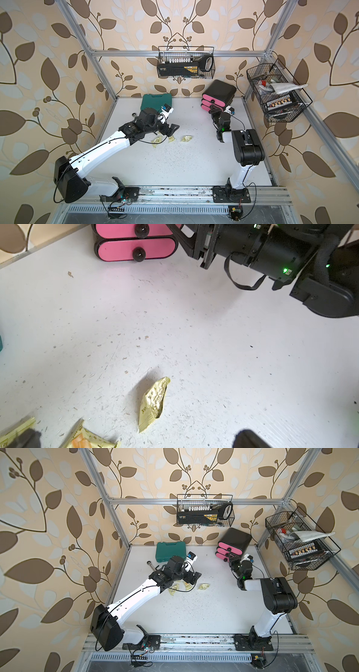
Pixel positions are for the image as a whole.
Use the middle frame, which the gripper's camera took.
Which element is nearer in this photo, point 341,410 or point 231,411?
point 231,411

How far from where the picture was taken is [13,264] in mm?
380

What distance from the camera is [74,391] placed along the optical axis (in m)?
0.31

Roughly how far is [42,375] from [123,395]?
14.1 cm

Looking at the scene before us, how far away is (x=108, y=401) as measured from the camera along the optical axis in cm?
32.2

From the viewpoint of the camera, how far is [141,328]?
15.68 inches

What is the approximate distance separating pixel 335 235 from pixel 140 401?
0.32 m

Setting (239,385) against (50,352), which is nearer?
(50,352)

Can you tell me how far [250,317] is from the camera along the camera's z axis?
48.9 cm

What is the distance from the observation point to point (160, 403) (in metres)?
0.32

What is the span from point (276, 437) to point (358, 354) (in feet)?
0.93

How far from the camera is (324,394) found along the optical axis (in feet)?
1.47

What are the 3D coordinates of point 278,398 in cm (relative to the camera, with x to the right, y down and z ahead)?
(17.2, 10.5, 41.5)

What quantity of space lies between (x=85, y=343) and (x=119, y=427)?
149 mm

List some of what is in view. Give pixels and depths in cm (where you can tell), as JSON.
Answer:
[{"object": "half-hidden packet", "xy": [12, 437]}, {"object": "creased packet", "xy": [153, 402], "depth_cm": 31.3}]

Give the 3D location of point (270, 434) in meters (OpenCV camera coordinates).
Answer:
(0.144, 0.151, 0.380)

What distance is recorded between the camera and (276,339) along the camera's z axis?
478 millimetres

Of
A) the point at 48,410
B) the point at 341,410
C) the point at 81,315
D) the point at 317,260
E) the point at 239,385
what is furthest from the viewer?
the point at 341,410
